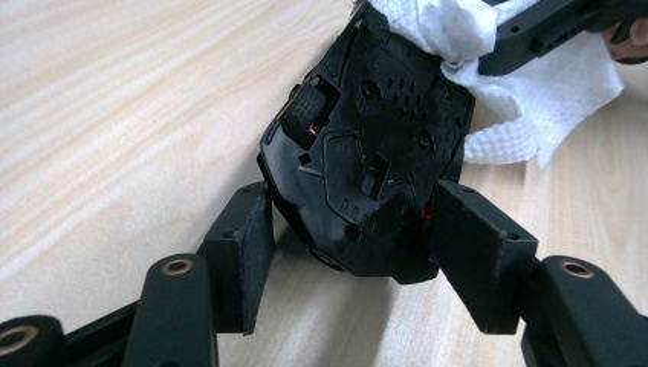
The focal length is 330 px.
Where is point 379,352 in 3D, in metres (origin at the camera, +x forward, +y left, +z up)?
(0.105, -0.018, -0.054)

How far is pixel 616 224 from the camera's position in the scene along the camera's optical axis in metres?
0.17

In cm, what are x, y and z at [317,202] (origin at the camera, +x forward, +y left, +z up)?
(8.5, 0.2, -0.5)

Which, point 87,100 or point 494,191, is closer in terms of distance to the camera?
point 87,100

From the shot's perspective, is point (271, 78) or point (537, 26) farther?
point (271, 78)

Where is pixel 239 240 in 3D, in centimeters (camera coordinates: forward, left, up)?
(6.6, 1.7, -1.1)

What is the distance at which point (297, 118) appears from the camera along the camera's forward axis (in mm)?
88

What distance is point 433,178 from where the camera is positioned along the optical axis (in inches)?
4.06

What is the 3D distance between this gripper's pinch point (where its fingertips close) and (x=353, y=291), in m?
0.03

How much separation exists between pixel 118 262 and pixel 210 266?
0.05 meters

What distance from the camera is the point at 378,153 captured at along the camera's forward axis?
9.5cm

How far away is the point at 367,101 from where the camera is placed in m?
0.10

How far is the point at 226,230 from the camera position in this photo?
0.229 ft

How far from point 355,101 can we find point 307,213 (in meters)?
0.04

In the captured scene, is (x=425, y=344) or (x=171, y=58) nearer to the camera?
(x=425, y=344)

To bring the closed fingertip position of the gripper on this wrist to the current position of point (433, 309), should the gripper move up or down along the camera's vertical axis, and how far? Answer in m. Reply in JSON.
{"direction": "down", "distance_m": 0.037}

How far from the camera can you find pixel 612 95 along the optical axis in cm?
14.7

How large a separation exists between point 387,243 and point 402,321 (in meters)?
0.04

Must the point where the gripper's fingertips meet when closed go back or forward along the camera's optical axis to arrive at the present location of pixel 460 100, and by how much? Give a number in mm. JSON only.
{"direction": "forward", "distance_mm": 22}

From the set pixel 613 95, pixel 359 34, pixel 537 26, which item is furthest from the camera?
pixel 613 95

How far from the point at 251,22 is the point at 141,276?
0.474 feet

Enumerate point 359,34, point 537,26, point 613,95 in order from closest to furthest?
point 359,34
point 537,26
point 613,95

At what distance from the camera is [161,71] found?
14.7cm

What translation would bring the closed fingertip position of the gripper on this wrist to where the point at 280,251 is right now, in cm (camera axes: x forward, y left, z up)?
(0.2, 2.5, -1.6)

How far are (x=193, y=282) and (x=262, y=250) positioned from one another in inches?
0.96

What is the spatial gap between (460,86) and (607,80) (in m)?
0.07

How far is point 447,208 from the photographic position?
0.09 m
